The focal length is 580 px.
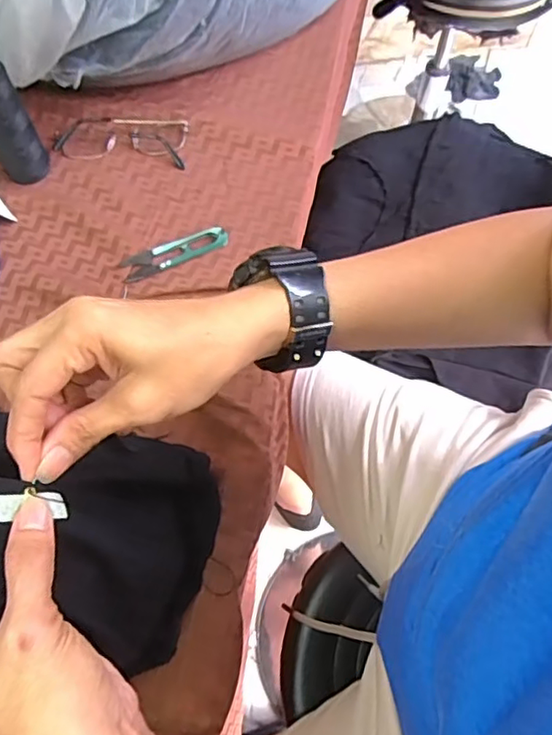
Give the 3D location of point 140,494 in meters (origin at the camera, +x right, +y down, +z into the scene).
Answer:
(-0.082, 0.077, 0.345)

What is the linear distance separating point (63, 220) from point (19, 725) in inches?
17.08

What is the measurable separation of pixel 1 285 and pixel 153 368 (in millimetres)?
311

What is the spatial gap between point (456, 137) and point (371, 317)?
1.735 ft

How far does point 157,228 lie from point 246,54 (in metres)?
0.219

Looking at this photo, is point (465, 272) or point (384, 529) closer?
point (465, 272)

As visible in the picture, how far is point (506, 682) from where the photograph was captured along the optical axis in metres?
0.309

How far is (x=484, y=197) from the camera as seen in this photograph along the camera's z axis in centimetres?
72.2

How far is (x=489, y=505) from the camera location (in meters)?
0.374

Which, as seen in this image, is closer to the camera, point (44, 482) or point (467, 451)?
point (44, 482)

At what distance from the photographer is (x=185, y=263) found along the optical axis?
20.75 inches

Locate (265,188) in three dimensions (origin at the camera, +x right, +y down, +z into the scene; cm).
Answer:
(-1.1, -17.1, 56.5)

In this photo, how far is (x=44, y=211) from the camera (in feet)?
1.773

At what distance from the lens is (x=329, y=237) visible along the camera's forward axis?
2.385 feet

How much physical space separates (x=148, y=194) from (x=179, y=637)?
391 mm

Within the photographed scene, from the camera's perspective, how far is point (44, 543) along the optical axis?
0.858 feet

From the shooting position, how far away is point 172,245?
0.530m

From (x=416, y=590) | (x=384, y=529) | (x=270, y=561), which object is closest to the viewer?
(x=416, y=590)

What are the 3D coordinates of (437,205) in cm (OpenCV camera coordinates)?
(19.2, -19.4, 71.8)

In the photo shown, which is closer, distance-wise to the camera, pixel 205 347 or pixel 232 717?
pixel 205 347

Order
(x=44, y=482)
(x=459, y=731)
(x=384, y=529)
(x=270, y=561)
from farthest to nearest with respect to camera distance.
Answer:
(x=270, y=561) > (x=384, y=529) > (x=459, y=731) > (x=44, y=482)

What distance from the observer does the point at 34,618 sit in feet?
0.768

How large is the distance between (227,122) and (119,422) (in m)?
0.406
